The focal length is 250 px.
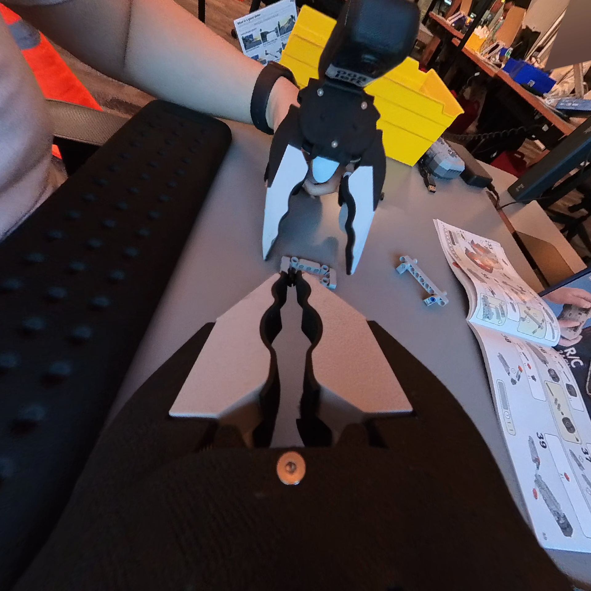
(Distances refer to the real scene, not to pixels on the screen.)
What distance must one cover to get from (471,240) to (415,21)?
0.330 meters

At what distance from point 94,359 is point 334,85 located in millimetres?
270

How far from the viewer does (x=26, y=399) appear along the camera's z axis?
12.1 centimetres

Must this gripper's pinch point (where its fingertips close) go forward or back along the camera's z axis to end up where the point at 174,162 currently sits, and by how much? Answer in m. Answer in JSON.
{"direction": "forward", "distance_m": 0.091}

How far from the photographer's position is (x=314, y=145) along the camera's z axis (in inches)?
8.75

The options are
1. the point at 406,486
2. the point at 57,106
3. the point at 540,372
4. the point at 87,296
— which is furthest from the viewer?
the point at 57,106

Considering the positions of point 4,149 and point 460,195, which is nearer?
point 4,149

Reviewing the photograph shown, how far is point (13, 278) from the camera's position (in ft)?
0.482

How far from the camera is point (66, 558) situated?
0.042 metres

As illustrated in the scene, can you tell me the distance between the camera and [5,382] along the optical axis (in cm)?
12.2

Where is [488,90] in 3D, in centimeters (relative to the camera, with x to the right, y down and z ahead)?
(177.8, -188.9, 228.3)

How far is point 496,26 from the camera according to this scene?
8.143ft

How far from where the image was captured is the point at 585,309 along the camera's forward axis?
0.928ft

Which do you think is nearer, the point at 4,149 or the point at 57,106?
the point at 4,149

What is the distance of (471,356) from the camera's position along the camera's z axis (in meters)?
0.257

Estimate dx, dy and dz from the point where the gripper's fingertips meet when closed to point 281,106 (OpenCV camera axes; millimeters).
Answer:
(-13, -185, 107)

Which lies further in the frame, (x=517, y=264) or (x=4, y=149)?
(x=517, y=264)

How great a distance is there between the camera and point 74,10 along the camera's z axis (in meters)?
0.232

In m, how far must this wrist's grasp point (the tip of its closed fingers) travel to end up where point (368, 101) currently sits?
0.184

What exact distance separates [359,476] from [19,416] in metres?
0.160

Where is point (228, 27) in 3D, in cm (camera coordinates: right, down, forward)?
(-72.0, -288.4, 266.6)

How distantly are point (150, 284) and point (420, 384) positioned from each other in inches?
7.05

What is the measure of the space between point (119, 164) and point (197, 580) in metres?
0.281

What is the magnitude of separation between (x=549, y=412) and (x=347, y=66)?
1.172 feet

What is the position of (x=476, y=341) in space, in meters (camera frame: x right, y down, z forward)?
(0.198, 0.050, 0.272)

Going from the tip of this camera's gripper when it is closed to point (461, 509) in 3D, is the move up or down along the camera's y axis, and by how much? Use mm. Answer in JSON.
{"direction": "down", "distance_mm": 52}

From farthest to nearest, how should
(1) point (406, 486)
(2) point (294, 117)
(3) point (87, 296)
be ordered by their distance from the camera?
1. (2) point (294, 117)
2. (3) point (87, 296)
3. (1) point (406, 486)
